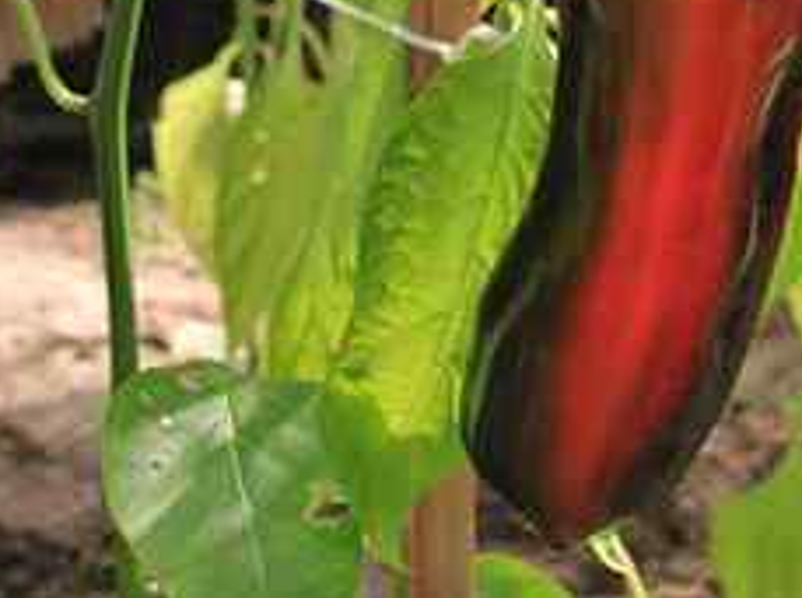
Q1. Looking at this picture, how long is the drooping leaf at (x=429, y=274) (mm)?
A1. Looks like 100 mm.

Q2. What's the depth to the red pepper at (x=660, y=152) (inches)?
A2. 35.8 in.

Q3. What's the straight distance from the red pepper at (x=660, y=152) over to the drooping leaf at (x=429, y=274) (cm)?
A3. The distance is about 6.0 cm.

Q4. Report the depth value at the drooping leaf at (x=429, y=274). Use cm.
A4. Roughly 94.3 cm from the viewpoint.

